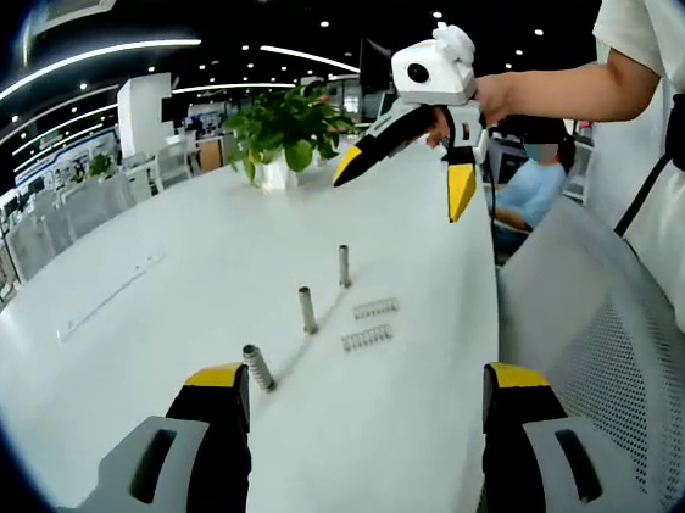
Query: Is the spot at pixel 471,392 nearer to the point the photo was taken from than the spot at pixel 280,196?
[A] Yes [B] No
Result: [A] Yes
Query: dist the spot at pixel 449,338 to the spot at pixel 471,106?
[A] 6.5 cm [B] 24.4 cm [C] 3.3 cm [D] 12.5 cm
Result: [B] 24.4 cm
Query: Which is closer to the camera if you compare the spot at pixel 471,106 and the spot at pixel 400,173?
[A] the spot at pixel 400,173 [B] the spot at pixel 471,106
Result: [B] the spot at pixel 471,106
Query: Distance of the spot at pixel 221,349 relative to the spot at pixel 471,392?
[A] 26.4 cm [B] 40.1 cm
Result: [A] 26.4 cm
